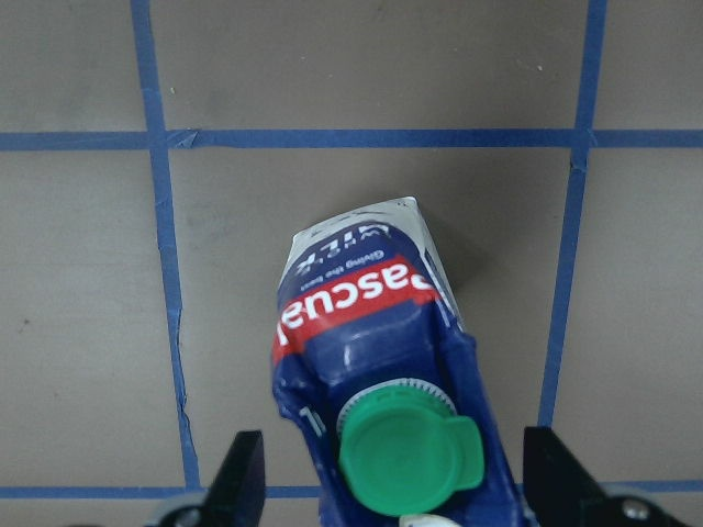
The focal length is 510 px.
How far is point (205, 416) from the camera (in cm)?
33.8
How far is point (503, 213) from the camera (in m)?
0.299
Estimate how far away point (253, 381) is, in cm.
33.1
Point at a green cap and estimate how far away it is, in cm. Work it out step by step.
Location: (409, 452)
Endpoints: (340, 456), (480, 441)
Span in pixels = √((480 - 340)² + (456 - 441)²) = 141 px
Physical span ≈ 3.4 cm
Distance = focal length · physical span / span in pixels = 510 · 3.4 / 141 = 12.3 cm
